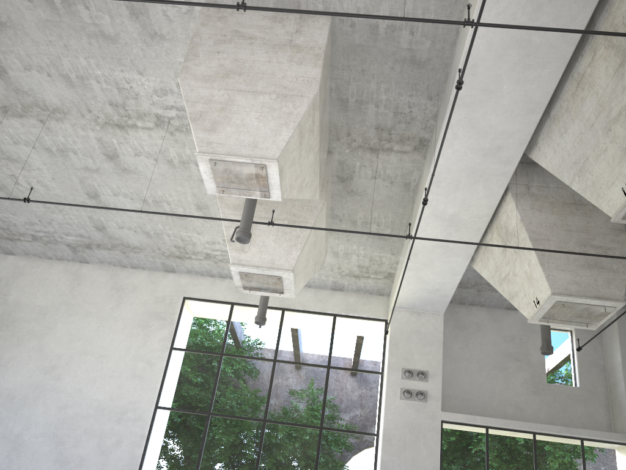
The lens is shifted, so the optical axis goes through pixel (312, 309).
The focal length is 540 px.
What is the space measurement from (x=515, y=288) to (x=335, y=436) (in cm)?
2028

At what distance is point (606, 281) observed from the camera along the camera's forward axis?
8.97m

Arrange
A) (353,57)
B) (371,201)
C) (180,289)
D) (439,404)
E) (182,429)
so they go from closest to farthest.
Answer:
(353,57)
(371,201)
(439,404)
(180,289)
(182,429)

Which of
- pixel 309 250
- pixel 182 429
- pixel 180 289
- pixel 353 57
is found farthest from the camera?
pixel 182 429

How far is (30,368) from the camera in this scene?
14.7 metres

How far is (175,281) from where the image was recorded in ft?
52.1

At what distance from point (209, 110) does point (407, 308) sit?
28.8ft

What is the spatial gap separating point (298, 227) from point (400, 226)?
397 cm

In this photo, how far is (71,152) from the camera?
11504mm

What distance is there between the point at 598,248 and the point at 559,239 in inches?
26.0

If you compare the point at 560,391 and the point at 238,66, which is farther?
the point at 560,391

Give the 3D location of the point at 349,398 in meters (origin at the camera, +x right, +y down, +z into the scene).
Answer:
(2.26, 5.51, 33.32)

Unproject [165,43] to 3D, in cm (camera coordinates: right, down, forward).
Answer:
(-239, -431, 870)

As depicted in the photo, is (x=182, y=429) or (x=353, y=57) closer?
(x=353, y=57)

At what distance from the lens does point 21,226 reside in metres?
14.7

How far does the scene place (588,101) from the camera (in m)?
7.26

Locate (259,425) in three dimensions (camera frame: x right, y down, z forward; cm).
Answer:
(-265, 574, 2662)

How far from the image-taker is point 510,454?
1241 inches

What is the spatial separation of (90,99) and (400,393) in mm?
9435

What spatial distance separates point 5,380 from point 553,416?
14.7 m

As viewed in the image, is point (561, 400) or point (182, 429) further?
point (182, 429)

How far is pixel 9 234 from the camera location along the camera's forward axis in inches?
598

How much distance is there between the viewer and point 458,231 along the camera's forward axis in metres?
11.0
